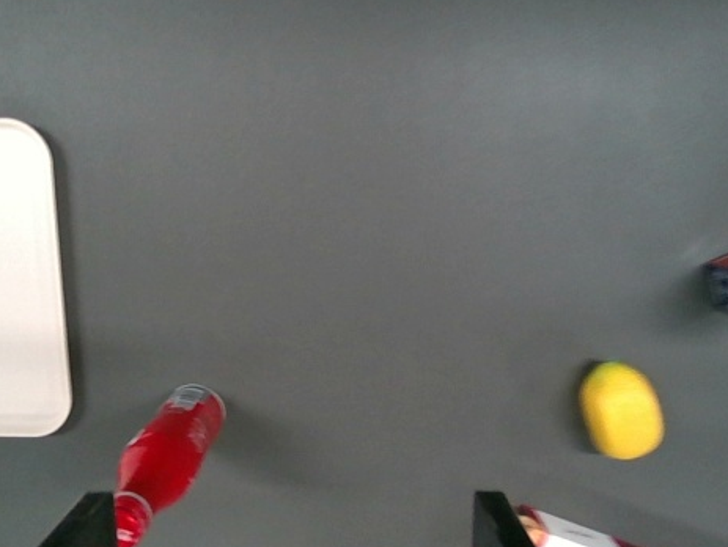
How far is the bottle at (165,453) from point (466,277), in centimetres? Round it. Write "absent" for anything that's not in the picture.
27
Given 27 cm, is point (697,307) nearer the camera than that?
No
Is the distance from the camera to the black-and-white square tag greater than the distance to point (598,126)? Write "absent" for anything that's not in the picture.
absent
